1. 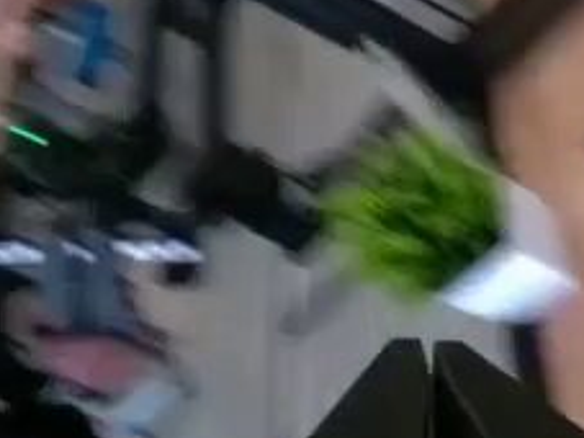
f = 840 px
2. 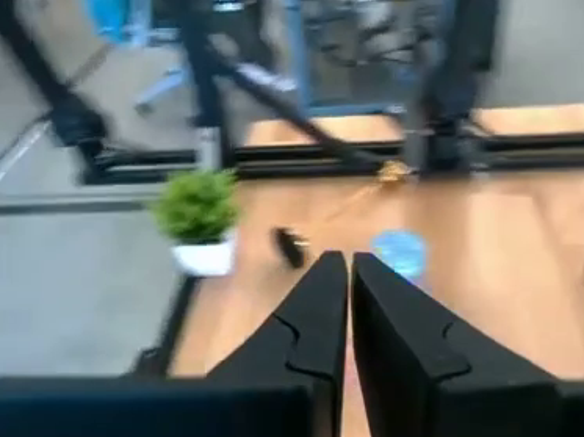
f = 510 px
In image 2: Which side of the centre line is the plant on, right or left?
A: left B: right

A

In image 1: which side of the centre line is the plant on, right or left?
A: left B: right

B

